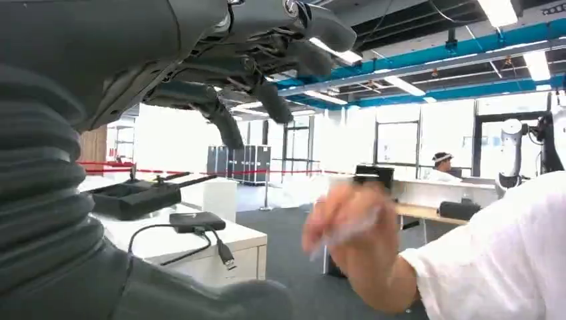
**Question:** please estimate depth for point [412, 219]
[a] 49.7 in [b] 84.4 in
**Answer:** [b] 84.4 in

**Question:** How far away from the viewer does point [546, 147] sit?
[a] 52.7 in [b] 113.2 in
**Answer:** [a] 52.7 in

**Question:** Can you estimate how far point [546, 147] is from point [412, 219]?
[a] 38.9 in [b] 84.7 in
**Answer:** [a] 38.9 in

